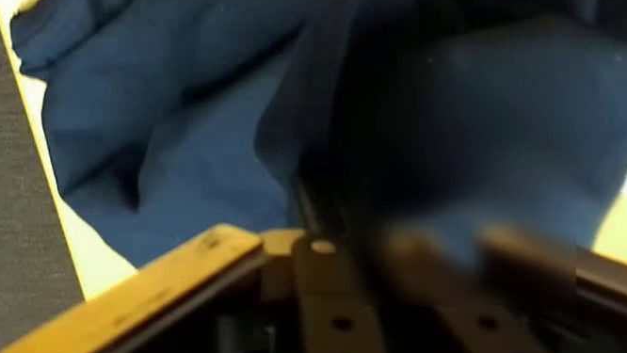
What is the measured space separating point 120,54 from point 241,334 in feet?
0.68

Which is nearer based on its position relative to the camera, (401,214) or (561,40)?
(401,214)

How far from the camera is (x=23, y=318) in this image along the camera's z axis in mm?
1685

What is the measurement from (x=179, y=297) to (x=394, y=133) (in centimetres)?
8.5

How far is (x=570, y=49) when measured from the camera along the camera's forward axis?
0.19 meters

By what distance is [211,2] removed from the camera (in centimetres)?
27.9

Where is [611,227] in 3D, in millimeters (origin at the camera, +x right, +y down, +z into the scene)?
(158, 27, 403)

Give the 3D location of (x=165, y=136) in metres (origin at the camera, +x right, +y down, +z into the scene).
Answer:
(-0.065, -0.018, 0.297)

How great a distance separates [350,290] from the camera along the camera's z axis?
0.11 m

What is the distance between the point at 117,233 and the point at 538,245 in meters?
0.23

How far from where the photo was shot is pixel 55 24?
0.30 meters

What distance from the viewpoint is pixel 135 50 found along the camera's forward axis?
0.30 m

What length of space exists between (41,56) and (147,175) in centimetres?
8.0

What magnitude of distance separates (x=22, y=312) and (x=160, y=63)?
157.4cm

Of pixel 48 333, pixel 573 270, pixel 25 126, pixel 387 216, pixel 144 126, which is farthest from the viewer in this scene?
pixel 25 126

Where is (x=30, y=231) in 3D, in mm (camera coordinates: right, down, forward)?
(-637, 125, 1493)

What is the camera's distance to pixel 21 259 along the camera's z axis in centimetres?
155.0

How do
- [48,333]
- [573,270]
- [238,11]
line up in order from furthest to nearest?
1. [238,11]
2. [573,270]
3. [48,333]

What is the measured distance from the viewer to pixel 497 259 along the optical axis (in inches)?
5.07

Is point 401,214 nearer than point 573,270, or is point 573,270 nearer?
point 573,270

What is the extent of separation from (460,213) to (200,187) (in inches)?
5.91

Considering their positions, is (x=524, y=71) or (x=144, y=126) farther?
(x=144, y=126)

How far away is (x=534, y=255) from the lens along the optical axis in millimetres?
127
